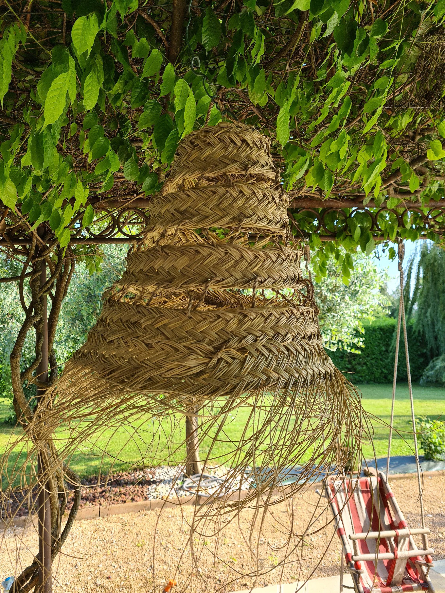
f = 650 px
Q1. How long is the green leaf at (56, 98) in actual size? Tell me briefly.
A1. 93 millimetres or so.

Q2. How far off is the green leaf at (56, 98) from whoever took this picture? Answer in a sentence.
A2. Its depth is about 1090 millimetres.

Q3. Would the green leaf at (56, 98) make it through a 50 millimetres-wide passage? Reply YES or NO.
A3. YES

